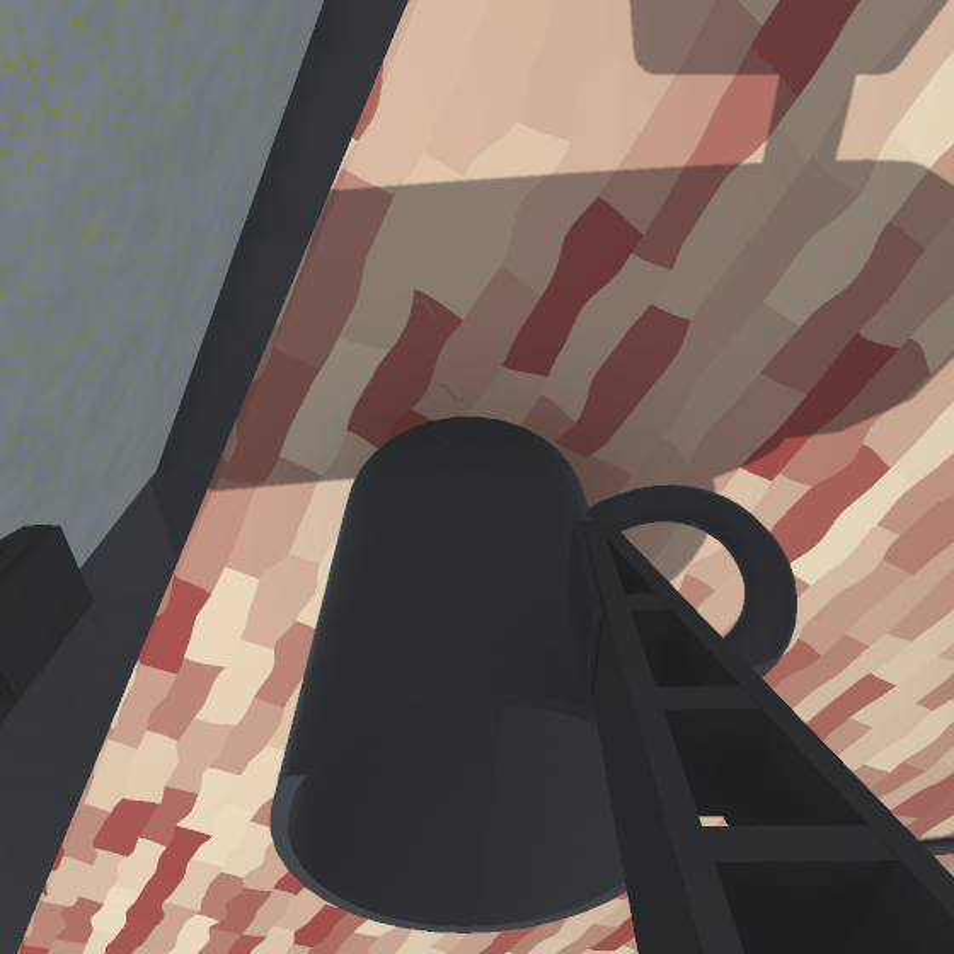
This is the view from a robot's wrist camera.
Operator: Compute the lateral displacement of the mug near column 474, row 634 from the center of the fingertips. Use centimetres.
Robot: Right 2.4 centimetres.
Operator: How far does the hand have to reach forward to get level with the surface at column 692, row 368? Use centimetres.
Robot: 8.6 centimetres.
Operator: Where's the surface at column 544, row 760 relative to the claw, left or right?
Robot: Right.
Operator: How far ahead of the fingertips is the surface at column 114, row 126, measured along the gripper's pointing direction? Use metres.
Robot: 0.392 metres.
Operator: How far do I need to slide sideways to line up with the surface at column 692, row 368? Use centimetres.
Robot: Right 8.5 centimetres.
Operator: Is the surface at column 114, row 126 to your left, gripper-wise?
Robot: Yes.
